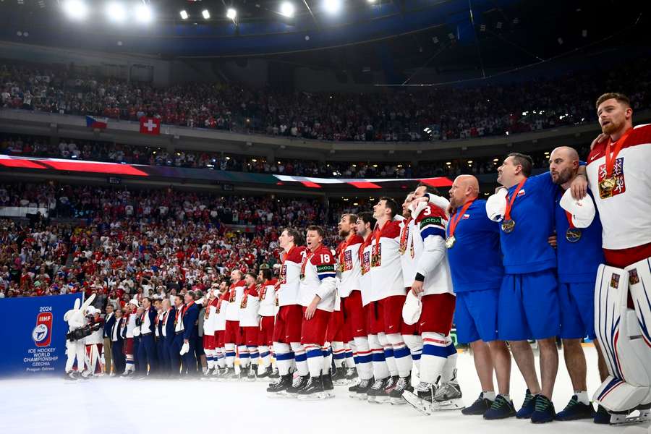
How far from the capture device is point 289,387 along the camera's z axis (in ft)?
24.0

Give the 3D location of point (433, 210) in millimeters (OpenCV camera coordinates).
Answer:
(1084, -69, 5637)

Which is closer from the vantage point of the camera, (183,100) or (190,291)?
(190,291)

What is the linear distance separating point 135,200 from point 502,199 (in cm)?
2954

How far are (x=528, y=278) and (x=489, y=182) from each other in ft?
102

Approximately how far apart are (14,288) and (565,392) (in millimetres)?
19316

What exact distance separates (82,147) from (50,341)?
20819mm

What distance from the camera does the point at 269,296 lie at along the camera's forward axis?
34.6ft

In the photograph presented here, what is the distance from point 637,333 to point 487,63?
3738cm

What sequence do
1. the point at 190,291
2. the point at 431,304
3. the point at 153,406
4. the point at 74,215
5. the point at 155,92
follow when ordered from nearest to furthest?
the point at 431,304, the point at 153,406, the point at 190,291, the point at 74,215, the point at 155,92

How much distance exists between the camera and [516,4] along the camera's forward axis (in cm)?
2717

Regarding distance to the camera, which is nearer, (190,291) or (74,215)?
(190,291)

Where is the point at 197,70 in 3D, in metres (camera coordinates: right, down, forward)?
(-8.89, -10.14, 38.94)

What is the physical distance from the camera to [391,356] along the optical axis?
20.5ft

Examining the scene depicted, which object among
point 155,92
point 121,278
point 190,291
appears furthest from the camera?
point 155,92

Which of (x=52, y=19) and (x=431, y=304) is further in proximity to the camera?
(x=52, y=19)

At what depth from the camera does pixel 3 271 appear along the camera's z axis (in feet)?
67.6

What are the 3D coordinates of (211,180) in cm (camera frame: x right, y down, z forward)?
(-677, -217, 3341)

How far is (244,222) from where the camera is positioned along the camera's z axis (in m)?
32.6

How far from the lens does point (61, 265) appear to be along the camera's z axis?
2338cm

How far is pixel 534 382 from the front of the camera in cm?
457

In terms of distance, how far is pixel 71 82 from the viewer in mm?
33844

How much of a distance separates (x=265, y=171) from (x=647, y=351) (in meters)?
32.6
